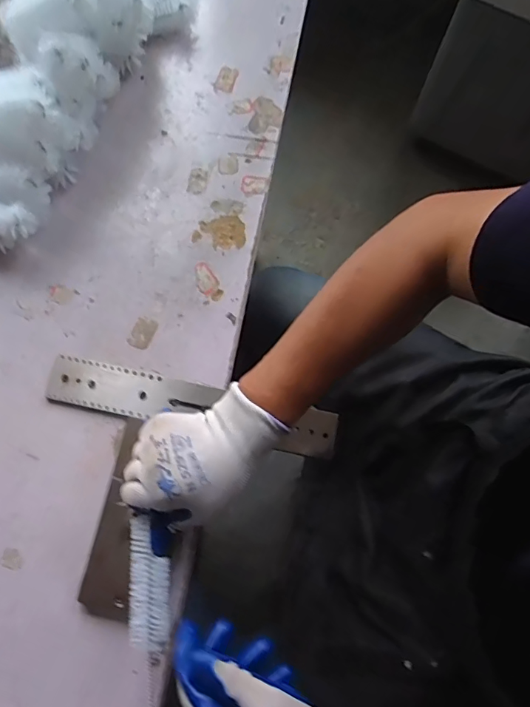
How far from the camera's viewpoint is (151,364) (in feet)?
1.562

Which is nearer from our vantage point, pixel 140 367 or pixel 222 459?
pixel 222 459

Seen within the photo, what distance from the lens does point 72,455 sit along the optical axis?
0.432m

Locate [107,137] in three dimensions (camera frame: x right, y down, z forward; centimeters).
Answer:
(-20.1, -26.3, 57.9)

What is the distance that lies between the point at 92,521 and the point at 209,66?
58.3 centimetres

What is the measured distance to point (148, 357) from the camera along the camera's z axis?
1.571 ft

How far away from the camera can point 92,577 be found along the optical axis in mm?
378

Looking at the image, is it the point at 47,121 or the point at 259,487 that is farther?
the point at 259,487

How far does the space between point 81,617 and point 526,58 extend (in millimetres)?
1360

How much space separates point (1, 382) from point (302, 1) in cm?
63.8

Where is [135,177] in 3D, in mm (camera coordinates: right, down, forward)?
(-162, -207, 563)

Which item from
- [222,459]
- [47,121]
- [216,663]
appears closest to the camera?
[216,663]

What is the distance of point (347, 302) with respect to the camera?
1.267ft

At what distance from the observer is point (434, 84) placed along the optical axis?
1.274 metres

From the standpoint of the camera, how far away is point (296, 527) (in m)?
0.573

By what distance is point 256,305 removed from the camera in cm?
71.7

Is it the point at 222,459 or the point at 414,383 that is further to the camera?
the point at 414,383

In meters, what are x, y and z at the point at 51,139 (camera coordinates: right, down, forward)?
(-0.227, -0.219, 0.478)

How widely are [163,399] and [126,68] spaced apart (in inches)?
17.47

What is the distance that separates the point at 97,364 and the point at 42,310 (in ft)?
0.303

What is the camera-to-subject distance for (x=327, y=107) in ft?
4.821

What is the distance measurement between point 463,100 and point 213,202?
989 millimetres

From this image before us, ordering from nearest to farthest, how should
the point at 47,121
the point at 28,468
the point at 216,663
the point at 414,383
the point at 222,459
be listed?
the point at 216,663 < the point at 222,459 < the point at 28,468 < the point at 47,121 < the point at 414,383
